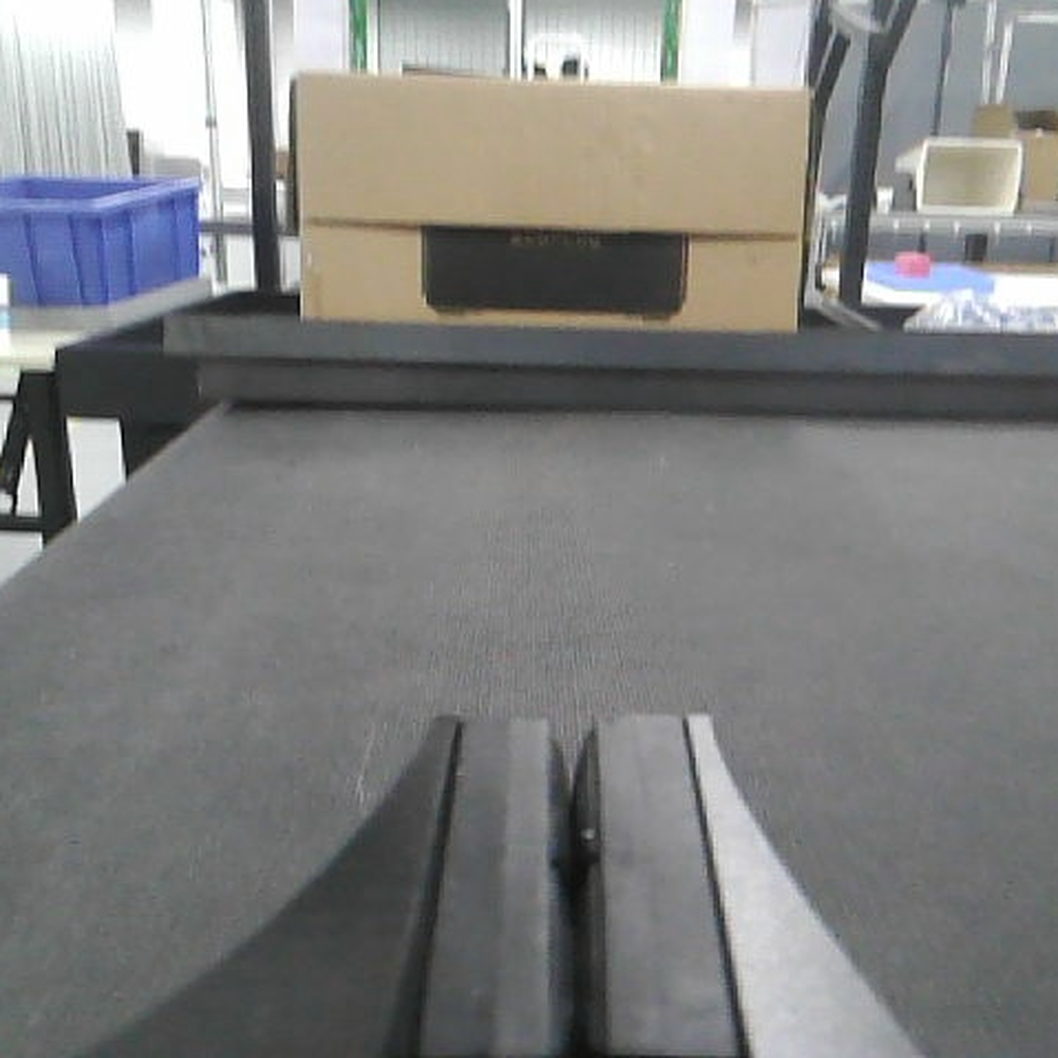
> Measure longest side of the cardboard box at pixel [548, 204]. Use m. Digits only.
0.45
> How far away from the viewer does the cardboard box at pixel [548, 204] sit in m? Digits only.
0.96
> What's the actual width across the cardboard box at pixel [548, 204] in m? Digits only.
0.21
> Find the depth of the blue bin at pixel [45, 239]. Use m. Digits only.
1.45
